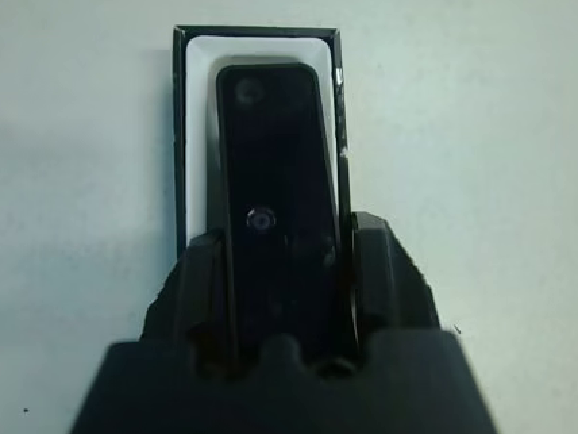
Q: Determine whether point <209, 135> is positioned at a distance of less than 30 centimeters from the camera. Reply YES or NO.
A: YES
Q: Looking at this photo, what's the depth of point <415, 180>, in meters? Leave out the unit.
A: 0.142
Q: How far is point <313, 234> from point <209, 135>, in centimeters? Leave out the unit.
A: 4.0
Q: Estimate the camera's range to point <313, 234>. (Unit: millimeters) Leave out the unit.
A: 102
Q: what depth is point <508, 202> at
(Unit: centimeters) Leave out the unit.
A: 14.6
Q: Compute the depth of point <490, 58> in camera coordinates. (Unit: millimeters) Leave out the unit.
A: 154
